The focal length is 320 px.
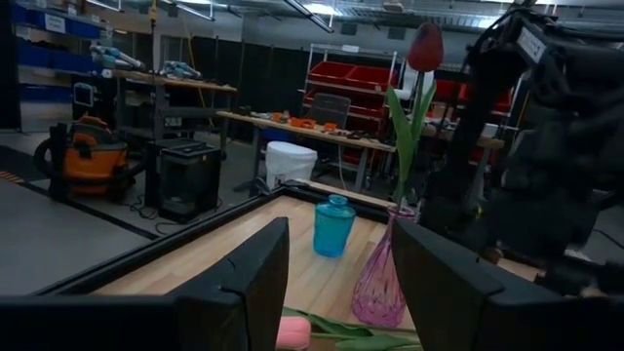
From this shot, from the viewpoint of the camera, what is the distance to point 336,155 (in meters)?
3.32

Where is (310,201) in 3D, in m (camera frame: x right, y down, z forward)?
(-0.009, 0.057, 0.785)

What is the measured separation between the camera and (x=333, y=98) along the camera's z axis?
3.41m

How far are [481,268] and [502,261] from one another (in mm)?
665

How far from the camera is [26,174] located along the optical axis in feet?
8.71

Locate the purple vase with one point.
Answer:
(379, 283)

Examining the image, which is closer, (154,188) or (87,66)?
(154,188)

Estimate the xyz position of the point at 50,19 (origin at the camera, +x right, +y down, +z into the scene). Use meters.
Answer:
(-3.091, -1.853, 3.665)

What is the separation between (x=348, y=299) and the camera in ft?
1.40

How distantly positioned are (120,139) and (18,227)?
3.100 feet

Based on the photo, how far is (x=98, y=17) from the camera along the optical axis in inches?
156.75

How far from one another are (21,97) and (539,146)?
4999 millimetres

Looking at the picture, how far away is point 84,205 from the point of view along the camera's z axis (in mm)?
2323

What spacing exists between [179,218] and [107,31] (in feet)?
10.65

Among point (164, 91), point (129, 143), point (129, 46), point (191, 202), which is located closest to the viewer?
point (191, 202)

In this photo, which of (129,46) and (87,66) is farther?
(129,46)

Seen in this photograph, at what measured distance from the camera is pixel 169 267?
431 mm

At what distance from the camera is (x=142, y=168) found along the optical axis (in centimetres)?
256.4
